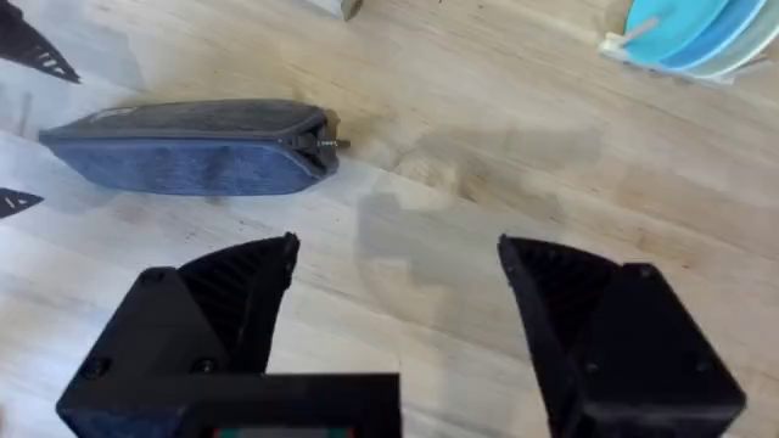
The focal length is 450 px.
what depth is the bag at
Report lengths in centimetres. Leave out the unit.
34.9

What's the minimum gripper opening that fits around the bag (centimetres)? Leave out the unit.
8.7

